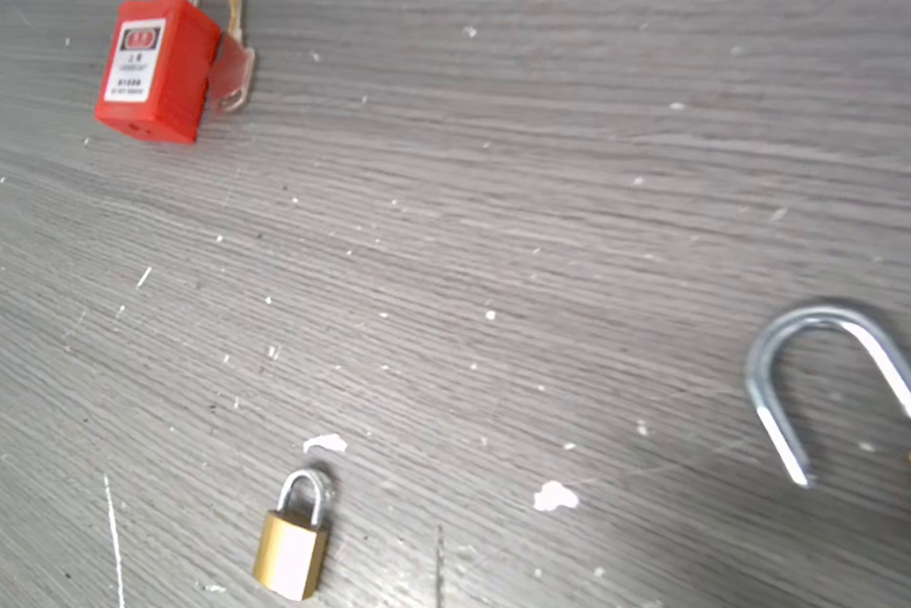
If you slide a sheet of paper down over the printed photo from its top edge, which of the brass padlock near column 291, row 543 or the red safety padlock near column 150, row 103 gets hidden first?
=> the red safety padlock
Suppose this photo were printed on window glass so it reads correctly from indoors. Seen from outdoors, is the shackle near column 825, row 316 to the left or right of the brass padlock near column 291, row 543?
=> left
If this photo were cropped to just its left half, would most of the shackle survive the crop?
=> no
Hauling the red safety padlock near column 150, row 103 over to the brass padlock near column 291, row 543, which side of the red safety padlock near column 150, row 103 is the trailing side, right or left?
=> left
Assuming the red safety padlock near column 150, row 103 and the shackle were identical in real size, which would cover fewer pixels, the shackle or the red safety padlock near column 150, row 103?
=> the red safety padlock
